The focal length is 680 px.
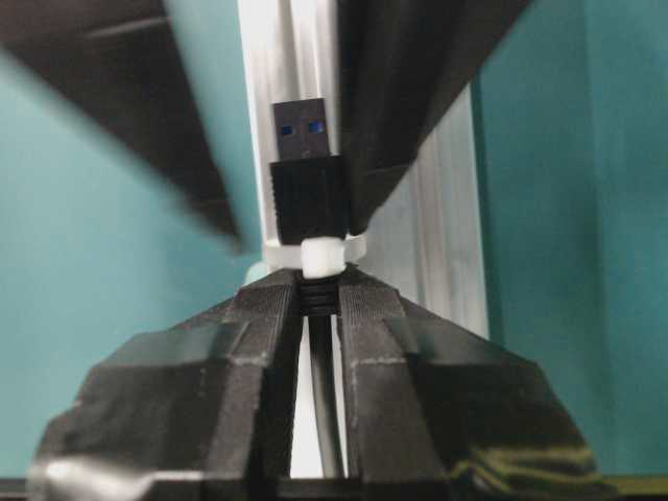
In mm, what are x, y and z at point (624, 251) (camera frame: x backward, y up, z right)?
(-214, 3, 93)

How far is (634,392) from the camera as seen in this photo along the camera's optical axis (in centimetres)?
21.7

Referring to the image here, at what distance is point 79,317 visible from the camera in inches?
8.29

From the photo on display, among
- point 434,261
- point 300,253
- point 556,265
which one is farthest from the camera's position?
point 556,265

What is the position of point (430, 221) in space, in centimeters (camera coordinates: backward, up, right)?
(-19.2, 1.1, 2.8)

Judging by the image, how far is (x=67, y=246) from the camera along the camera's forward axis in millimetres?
209

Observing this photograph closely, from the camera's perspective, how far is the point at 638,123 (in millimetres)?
210

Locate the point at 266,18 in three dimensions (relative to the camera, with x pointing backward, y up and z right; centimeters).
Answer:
(-19.5, 7.0, -1.8)

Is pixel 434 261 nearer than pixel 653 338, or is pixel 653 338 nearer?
pixel 434 261

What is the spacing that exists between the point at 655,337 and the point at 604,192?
0.162 ft

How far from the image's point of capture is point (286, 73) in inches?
7.72

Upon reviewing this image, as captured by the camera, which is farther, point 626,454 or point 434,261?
point 626,454

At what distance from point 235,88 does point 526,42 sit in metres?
0.090

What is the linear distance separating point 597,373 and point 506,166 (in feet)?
0.237

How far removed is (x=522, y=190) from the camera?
0.694ft

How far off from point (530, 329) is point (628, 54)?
3.54 inches

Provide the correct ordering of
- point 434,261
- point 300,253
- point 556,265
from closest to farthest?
point 300,253
point 434,261
point 556,265

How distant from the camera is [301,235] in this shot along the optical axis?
0.472 ft

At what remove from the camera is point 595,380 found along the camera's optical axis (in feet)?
0.710

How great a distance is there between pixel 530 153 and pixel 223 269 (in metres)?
0.102

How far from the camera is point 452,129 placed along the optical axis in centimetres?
19.0

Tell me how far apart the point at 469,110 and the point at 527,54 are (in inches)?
1.37

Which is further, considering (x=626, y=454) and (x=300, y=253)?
(x=626, y=454)
